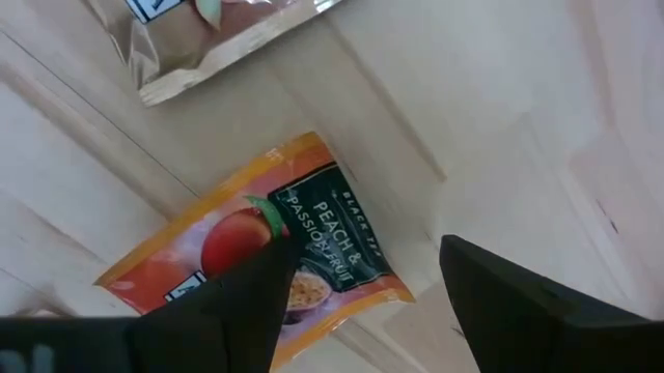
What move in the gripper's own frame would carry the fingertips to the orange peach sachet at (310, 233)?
left: 0.016m; up: 0.013m; back: 0.017m
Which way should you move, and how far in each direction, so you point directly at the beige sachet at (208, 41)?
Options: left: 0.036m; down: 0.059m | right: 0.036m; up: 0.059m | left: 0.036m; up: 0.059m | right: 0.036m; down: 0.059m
left: 0.036m; up: 0.059m
